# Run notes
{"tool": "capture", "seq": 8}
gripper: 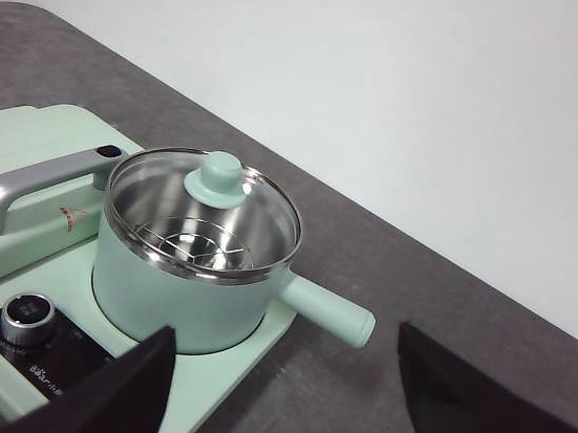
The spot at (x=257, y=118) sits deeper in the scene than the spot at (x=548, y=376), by 23.0 cm.
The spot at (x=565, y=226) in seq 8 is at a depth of 65.7 cm.
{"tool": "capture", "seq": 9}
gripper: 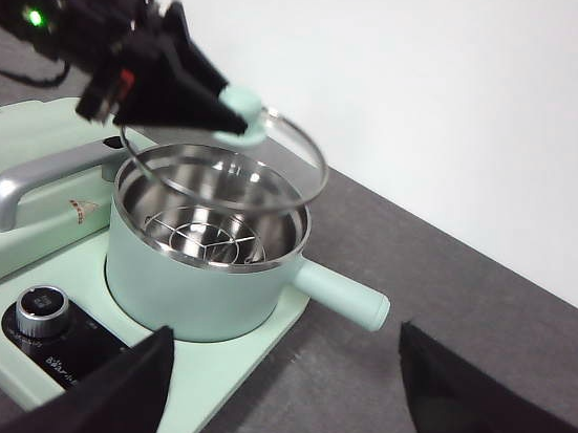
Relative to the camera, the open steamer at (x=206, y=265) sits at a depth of 31.7 cm.
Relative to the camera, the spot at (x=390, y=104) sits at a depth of 71.9 cm.
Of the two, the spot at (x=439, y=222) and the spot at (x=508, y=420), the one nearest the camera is the spot at (x=508, y=420).
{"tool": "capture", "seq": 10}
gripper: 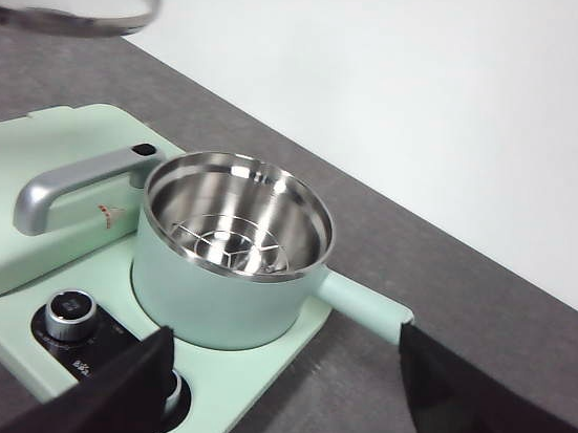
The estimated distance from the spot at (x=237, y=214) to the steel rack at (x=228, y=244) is 3.0 cm.
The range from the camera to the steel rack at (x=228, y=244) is 41.7 cm.
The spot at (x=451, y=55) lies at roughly 66.4 cm from the camera.
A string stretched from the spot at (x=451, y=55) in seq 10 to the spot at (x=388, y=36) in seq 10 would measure 9.5 cm.
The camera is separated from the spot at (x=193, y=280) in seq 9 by 32.4 cm.
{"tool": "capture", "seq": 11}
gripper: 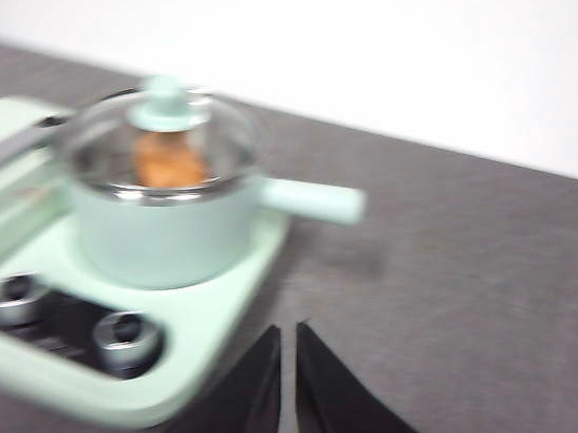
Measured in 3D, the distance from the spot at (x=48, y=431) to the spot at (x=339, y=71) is 60.8 cm.
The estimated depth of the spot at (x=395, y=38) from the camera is 69.0 cm.
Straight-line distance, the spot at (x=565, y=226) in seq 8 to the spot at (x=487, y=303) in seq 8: 14.9 cm.
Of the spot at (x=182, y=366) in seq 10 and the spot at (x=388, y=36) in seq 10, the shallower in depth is the spot at (x=182, y=366) in seq 10.
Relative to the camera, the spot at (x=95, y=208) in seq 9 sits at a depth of 41.0 cm.
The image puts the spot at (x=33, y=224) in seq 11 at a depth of 38.9 cm.
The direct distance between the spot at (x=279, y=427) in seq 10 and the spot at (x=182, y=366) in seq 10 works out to 10.8 cm.
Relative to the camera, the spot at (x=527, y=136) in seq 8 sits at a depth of 64.6 cm.
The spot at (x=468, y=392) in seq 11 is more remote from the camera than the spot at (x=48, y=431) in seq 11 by 6.4 cm.
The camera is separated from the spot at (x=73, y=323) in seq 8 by 35.3 cm.
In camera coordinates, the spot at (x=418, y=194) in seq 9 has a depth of 74.9 cm.
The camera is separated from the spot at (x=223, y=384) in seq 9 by 34.7 cm.
